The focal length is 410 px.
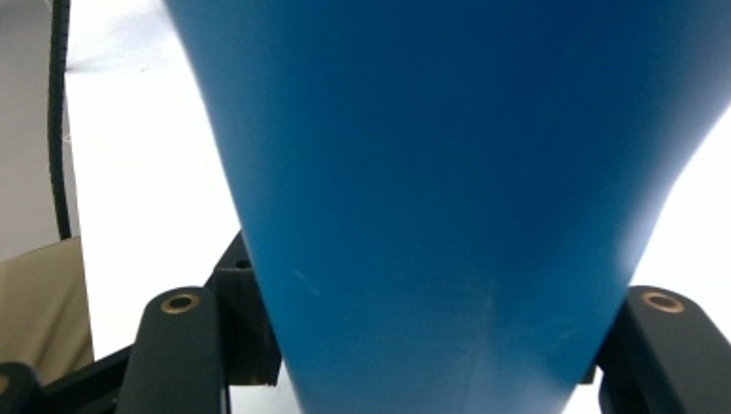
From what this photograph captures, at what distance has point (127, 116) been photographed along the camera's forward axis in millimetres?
293

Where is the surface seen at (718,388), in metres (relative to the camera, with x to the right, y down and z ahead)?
(0.047, 0.024, 0.055)

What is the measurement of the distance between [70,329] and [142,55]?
249 millimetres

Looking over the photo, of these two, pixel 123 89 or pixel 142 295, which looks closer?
pixel 142 295

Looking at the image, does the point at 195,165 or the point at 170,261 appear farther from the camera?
the point at 195,165

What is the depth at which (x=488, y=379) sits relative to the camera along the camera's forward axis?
6.1 cm

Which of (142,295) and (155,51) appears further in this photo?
(155,51)

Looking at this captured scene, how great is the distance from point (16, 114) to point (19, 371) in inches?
76.54

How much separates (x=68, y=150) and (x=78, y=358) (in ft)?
4.126

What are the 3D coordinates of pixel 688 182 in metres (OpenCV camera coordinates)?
(0.181, -0.014, 0.231)

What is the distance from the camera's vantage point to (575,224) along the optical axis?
0.045 meters

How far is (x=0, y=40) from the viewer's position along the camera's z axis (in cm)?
199.6

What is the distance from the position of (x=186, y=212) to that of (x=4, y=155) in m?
1.555

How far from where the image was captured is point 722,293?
180mm

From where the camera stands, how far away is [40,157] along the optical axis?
1306 mm

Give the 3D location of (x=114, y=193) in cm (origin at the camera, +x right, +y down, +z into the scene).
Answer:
(-14.5, -0.8, 23.3)

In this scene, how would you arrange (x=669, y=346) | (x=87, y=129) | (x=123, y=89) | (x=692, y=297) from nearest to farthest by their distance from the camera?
1. (x=669, y=346)
2. (x=692, y=297)
3. (x=87, y=129)
4. (x=123, y=89)

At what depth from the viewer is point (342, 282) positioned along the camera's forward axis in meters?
0.051

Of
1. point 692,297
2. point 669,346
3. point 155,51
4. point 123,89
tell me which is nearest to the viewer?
point 669,346

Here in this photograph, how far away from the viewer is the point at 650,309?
7.2 cm

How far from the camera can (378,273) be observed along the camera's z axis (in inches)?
1.93

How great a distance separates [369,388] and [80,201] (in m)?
0.233

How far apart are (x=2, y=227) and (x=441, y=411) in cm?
143.2
